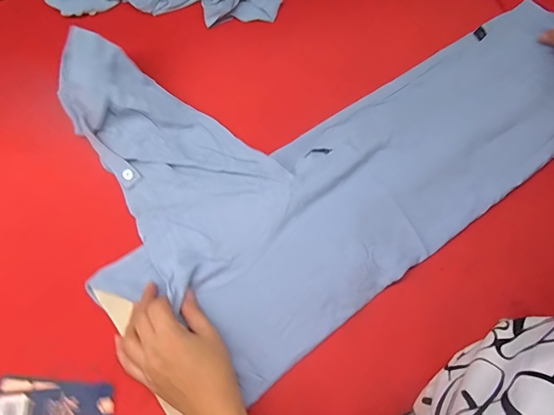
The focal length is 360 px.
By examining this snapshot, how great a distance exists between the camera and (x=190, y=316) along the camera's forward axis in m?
0.390

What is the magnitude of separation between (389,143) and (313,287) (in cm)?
18.9

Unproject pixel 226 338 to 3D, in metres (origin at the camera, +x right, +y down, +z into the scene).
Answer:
(-0.051, 0.136, 0.393)

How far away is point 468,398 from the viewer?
0.822 feet

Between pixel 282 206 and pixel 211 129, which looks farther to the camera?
pixel 211 129

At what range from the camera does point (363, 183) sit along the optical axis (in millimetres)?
401

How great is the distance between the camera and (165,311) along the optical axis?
0.369 meters

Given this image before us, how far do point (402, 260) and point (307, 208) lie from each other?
120 mm

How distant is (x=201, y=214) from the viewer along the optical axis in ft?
1.400

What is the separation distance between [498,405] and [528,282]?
0.242m

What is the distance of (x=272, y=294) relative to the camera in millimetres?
393

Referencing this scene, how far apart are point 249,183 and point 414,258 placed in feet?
0.674

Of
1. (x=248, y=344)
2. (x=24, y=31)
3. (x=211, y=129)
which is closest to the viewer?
(x=248, y=344)

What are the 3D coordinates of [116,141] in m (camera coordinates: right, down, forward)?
(-0.189, -0.080, 0.440)

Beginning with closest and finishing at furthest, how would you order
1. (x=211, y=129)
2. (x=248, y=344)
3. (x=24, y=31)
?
(x=248, y=344), (x=211, y=129), (x=24, y=31)

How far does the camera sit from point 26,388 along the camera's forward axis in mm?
407

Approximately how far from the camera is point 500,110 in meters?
0.436

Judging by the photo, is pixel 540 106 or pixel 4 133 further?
pixel 4 133

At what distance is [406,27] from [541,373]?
496 mm

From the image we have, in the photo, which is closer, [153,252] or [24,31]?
[153,252]

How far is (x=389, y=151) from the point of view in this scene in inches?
16.39

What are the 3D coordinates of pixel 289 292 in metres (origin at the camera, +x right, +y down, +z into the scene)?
(0.014, 0.090, 0.393)

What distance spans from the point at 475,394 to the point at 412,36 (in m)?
0.494
